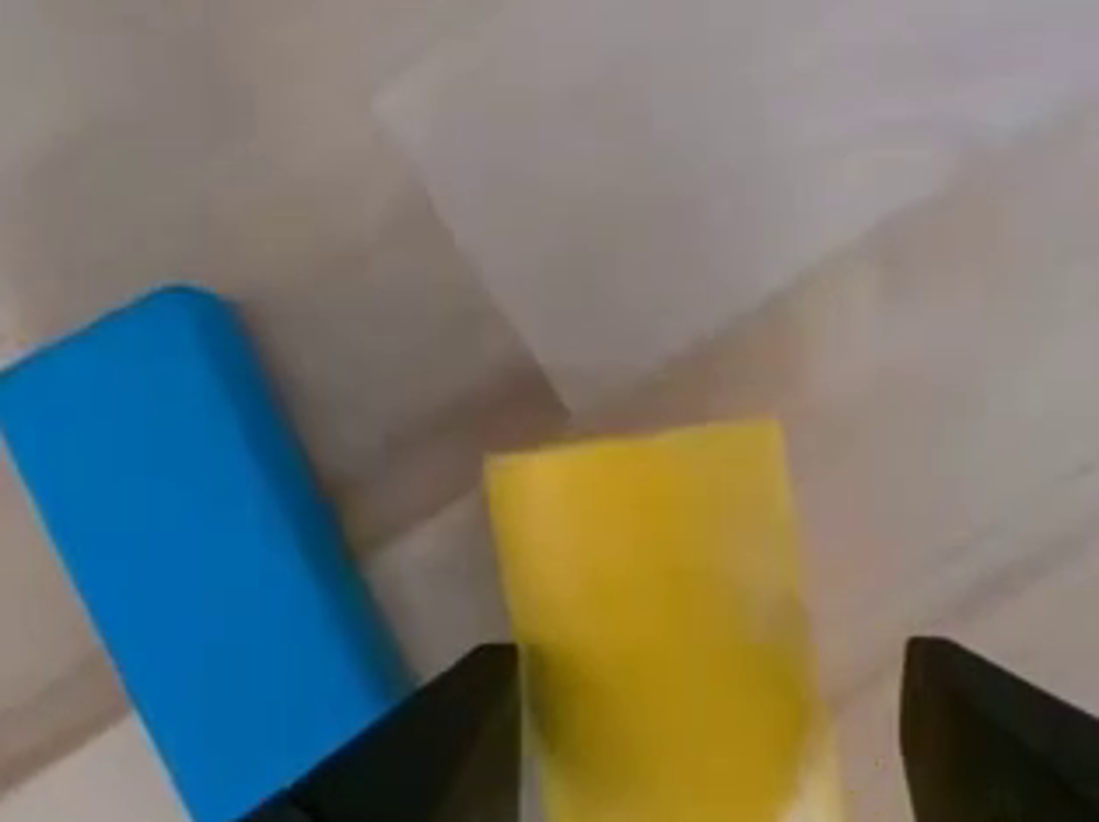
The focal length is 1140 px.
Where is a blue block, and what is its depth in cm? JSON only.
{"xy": [141, 417], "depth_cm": 11.3}
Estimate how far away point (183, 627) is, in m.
0.114
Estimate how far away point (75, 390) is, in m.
0.113
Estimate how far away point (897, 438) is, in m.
0.129
